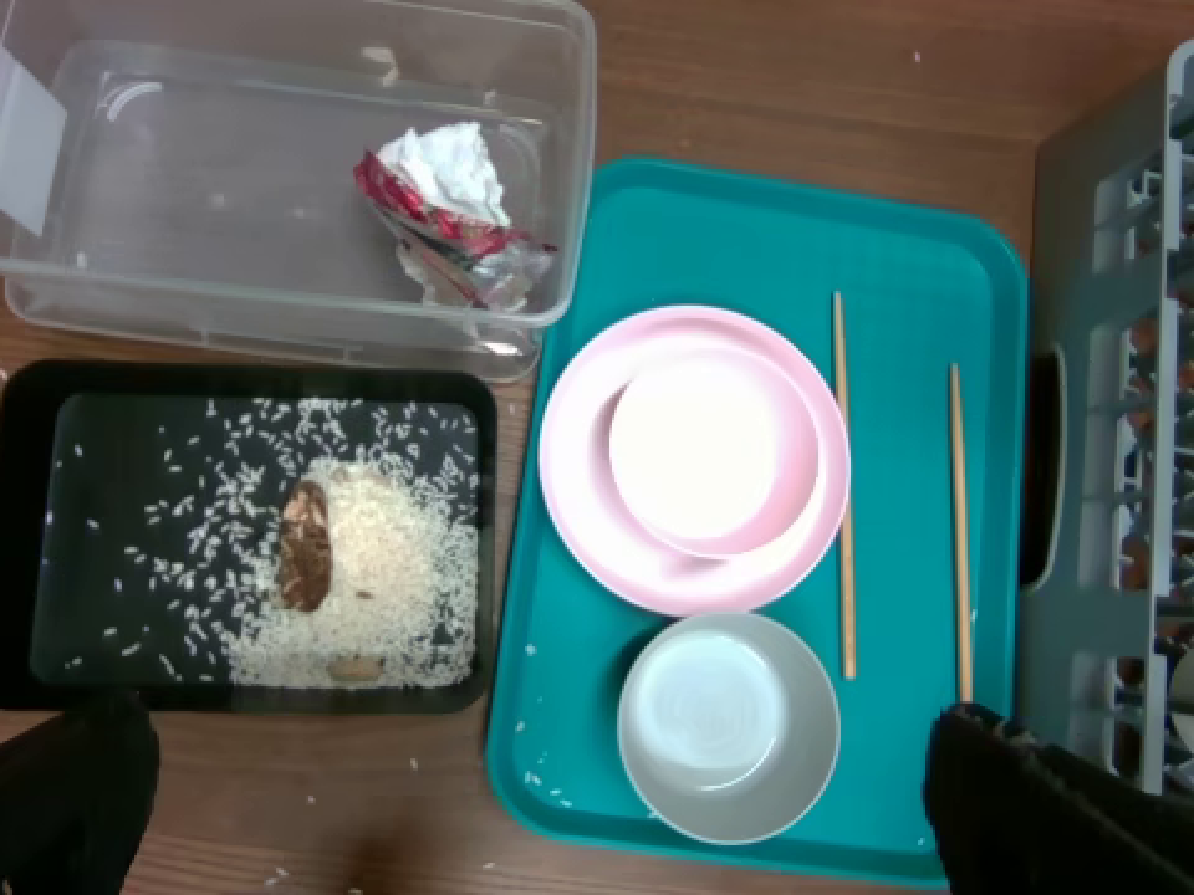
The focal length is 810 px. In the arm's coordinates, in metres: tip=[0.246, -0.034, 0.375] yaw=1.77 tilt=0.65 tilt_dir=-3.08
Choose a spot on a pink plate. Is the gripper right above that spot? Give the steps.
Pink plate: pixel (672, 582)
Where the gripper would land: (473, 628)
Gap right in the picture ~ 0.115 m
Gap up in the picture ~ 0.027 m
Picture right, in the arm's axes = (cos(yaw), sin(yaw)) = (cos(1.77), sin(1.77)) = (-0.198, 0.980)
Picture up, in the arm's axes = (-sin(yaw), cos(yaw)) = (-0.980, -0.198)
Move = gap right * picture right + gap up * picture up = 0.115 * (-0.198, 0.980) + 0.027 * (-0.980, -0.198) = (-0.049, 0.107) m
Target = tip + move = (0.246, -0.034) + (-0.049, 0.107) = (0.197, 0.073) m
Length of the move = sqrt((-0.049)**2 + 0.107**2) = 0.118 m
Lined up (within 0.02 m)? 0.118 >= 0.02, so no
